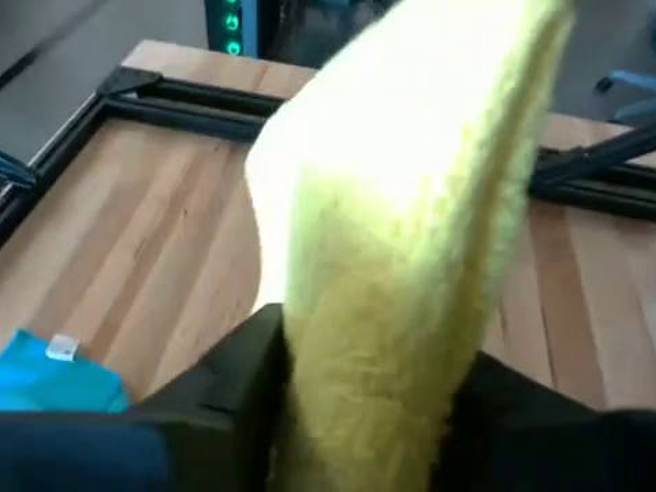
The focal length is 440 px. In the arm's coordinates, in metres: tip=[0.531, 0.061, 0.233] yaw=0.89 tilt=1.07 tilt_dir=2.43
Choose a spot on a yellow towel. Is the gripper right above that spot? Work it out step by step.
Yellow towel: at (392, 156)
Going straight down, the gripper lands at: (340, 327)
Gap right in the picture: about 0.002 m
Gap up in the picture: about -0.002 m
Picture right, in the arm's axes = (cos(yaw), sin(yaw)) = (cos(0.89), sin(0.89)) = (0.629, 0.777)
Picture up, in the arm's axes = (-sin(yaw), cos(yaw)) = (-0.777, 0.629)
Move = gap right * picture right + gap up * picture up = 0.002 * (0.629, 0.777) + (-0.002) * (-0.777, 0.629) = (0.003, 0.000) m
Target = tip + move = (0.531, 0.061) + (0.003, 0.000) = (0.534, 0.061) m
Length of the move = sqrt(0.003^2 + 0.000^2) = 0.003 m
Lined up (within 0.02 m)? 0.003 < 0.02, so yes
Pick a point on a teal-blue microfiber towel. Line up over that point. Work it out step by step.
Teal-blue microfiber towel: at (33, 383)
Going straight down, the gripper lands at: (340, 327)
Gap right in the picture: about -0.199 m
Gap up in the picture: about 0.084 m, after correcting for the viewing angle (in raw pixels, the point is below the landing spot)
Picture right, in the arm's axes = (cos(yaw), sin(yaw)) = (cos(0.89), sin(0.89)) = (0.629, 0.777)
Picture up, in the arm's axes = (-sin(yaw), cos(yaw)) = (-0.777, 0.629)
Move = gap right * picture right + gap up * picture up = -0.199 * (0.629, 0.777) + 0.084 * (-0.777, 0.629) = (-0.190, -0.102) m
Target = tip + move = (0.531, 0.061) + (-0.190, -0.102) = (0.341, -0.041) m
Length of the move = sqrt((-0.190)^2 + (-0.102)^2) = 0.216 m
Lined up before moving (within 0.02 m)? 0.216 >= 0.02, so no
